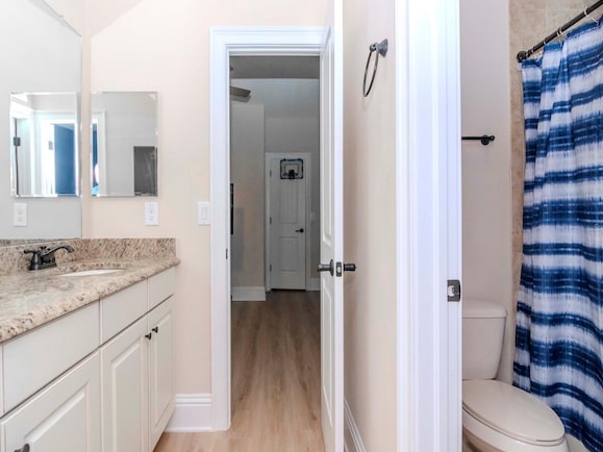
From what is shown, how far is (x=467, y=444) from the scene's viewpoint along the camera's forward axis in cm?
157

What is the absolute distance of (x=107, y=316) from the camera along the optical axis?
1.09 m

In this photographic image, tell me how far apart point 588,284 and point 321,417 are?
148cm

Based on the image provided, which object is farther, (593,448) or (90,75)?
(90,75)

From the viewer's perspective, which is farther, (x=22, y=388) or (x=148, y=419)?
(x=148, y=419)

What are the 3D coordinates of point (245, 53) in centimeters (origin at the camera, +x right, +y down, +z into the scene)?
(-33, -100, 190)

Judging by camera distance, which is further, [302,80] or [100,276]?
[302,80]

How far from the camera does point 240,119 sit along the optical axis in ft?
15.3

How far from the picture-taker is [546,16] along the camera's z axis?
1683mm

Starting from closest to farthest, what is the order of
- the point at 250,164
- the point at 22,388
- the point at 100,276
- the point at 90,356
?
the point at 22,388, the point at 90,356, the point at 100,276, the point at 250,164

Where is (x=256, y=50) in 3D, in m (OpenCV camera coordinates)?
(-0.26, -1.00, 1.87)

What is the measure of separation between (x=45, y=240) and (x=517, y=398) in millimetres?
2214

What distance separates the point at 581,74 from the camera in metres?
1.38

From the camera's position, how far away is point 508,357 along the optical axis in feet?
5.53

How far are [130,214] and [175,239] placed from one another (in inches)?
11.5

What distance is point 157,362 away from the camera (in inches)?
60.5

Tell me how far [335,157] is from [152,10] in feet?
4.78

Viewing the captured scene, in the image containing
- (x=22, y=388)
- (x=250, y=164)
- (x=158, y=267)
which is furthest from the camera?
(x=250, y=164)

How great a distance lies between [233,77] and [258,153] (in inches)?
40.6

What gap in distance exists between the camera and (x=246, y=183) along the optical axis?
4.69m

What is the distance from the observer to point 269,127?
17.3ft

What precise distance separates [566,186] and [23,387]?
198cm

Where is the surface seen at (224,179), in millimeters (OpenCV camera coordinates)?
(-433, -260, 1830)
